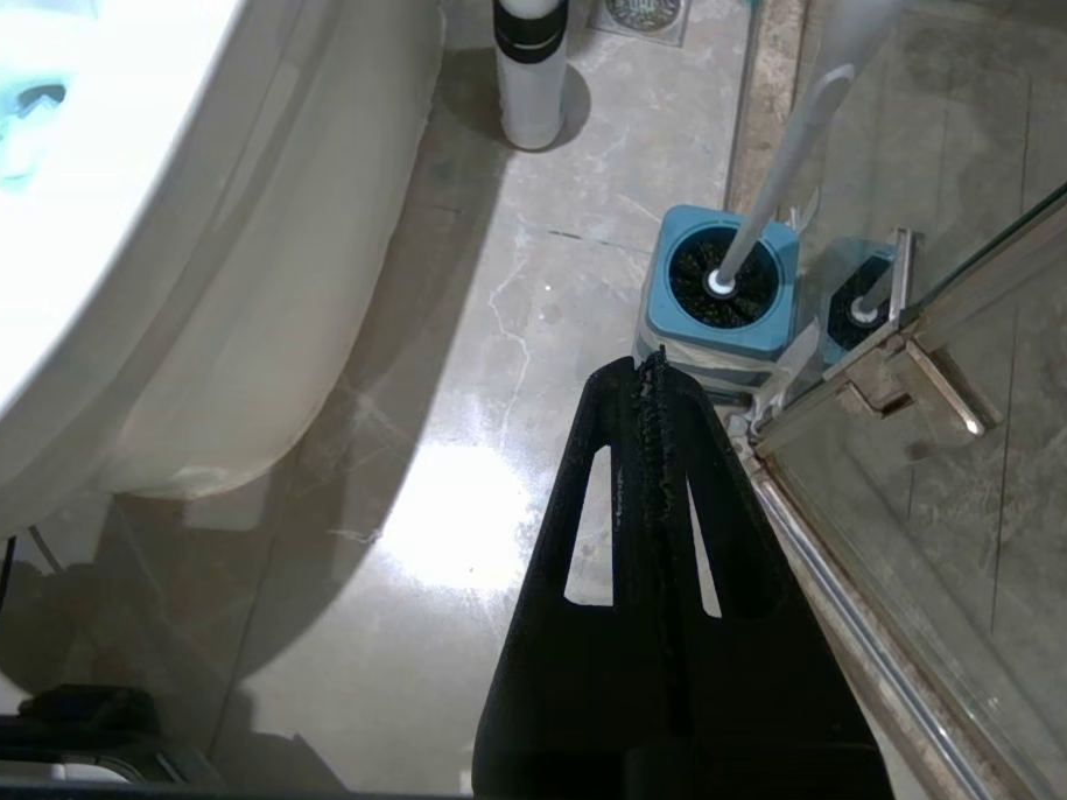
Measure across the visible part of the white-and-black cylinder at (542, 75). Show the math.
True span ≈ 5.9 cm
Edges: (498, 75), (566, 75)
Span in pixels = 566 - 498 = 68 px
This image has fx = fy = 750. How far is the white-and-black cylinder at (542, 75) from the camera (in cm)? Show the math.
Distance = focal length · true span / span in pixels = 750 · 5.9 / 68 = 65.1 cm
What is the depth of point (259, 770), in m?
0.60
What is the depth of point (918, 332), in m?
0.34
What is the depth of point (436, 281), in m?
0.71
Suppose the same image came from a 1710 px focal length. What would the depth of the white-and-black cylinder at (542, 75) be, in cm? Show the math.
Distance = focal length · true span / span in pixels = 1710 · 5.9 / 68 = 148.4 cm
